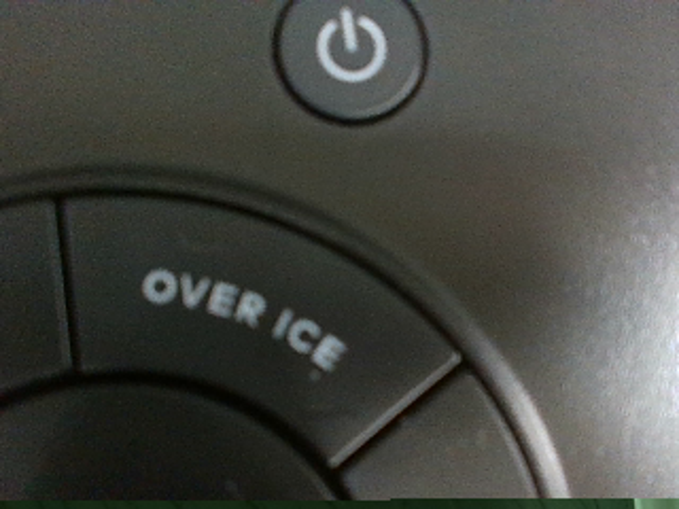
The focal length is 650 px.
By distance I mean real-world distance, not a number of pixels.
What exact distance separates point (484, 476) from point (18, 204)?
0.04 m

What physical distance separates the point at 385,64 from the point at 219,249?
20 mm

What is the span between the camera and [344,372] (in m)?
0.05

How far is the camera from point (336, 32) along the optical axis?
2.07 inches

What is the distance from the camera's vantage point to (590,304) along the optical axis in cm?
5.2

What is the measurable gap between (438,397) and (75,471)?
27 millimetres

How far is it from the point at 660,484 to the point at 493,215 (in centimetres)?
2.5

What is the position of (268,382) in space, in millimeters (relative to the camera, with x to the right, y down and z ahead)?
(-6, 10, 48)

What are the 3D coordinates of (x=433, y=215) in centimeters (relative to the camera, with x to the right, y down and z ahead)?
(0.7, -0.3, 5.2)

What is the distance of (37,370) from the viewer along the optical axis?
4.7 cm

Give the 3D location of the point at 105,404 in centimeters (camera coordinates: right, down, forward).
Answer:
(-1.8, 1.1, 4.7)

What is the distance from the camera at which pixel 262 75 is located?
0.169 feet

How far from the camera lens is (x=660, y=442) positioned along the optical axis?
5.2 cm

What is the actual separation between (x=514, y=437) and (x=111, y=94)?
0.133 feet

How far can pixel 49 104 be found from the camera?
5.0 centimetres

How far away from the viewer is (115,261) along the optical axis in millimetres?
48

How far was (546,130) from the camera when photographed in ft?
0.18
